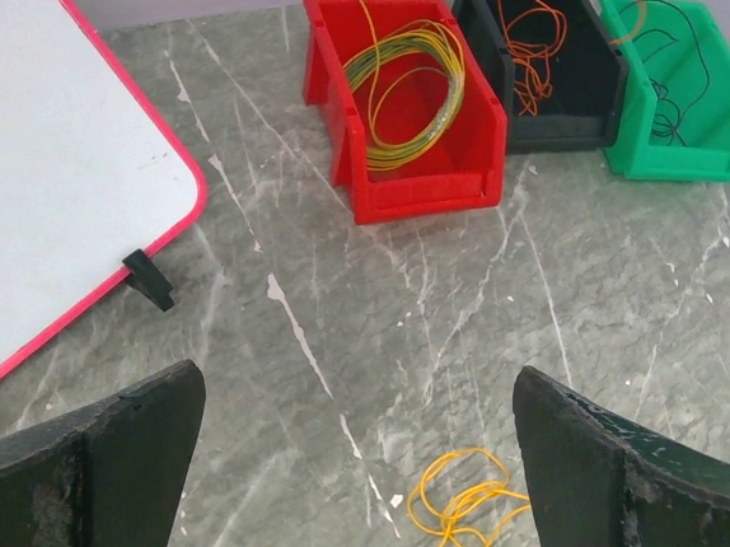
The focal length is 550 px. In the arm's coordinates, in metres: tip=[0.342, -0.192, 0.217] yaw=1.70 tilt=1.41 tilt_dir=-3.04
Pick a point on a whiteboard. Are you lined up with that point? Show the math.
Whiteboard: pixel (18, 171)
Spot straight below the gripper: (298, 506)
Error right in the image ≈ -0.169 m
Error up in the image ≈ 0.147 m
Image right, in the arm's axes = (cos(yaw), sin(yaw)) = (cos(1.70), sin(1.70)) = (-0.129, 0.992)
Image up, in the arm's axes = (-sin(yaw), cos(yaw)) = (-0.992, -0.129)
Move = error right × image right + error up × image up = -0.169 × (-0.129, 0.992) + 0.147 × (-0.992, -0.129) = (-0.124, -0.187) m
New position = tip + move = (0.342, -0.192) + (-0.124, -0.187) = (0.218, -0.379) m
Length of the move = √((-0.124)² + (-0.187)²) = 0.224 m
Lined up (within 0.02 m)? 0.224 ≥ 0.02, so no
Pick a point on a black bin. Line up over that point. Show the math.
Black bin: pixel (576, 121)
Spot straight below the gripper: (298, 506)
Error right in the image ≈ 0.209 m
Error up in the image ≈ 0.321 m
Image right, in the arm's axes = (cos(yaw), sin(yaw)) = (cos(1.70), sin(1.70)) = (-0.129, 0.992)
Image up, in the arm's axes = (-sin(yaw), cos(yaw)) = (-0.992, -0.129)
Move = error right × image right + error up × image up = 0.209 × (-0.129, 0.992) + 0.321 × (-0.992, -0.129) = (-0.345, 0.166) m
New position = tip + move = (0.342, -0.192) + (-0.345, 0.166) = (-0.003, -0.026) m
Length of the move = √((-0.345)² + 0.166²) = 0.383 m
Lined up already (within 0.02 m)? 0.383 ≥ 0.02, so no
